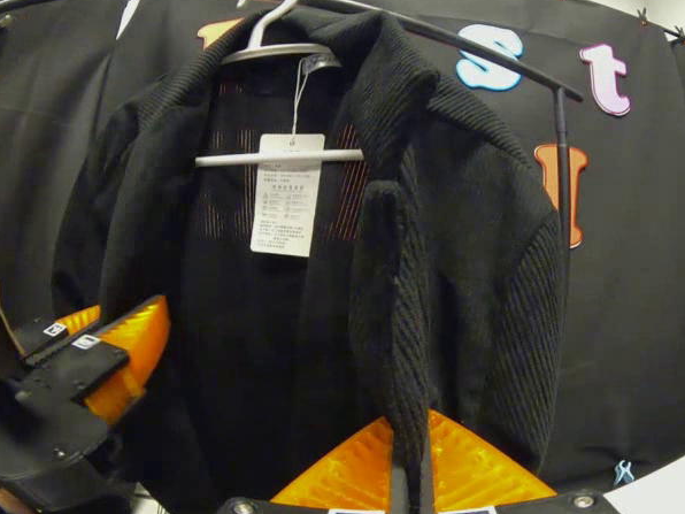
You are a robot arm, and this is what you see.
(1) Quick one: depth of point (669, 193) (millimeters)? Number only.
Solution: 777
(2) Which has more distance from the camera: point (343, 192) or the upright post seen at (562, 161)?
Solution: upright post seen at (562, 161)
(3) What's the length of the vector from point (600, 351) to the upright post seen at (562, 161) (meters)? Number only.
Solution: 0.770
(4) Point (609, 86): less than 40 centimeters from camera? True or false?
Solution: False.
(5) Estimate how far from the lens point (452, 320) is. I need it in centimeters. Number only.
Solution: 20.3
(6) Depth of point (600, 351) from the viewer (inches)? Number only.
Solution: 33.0
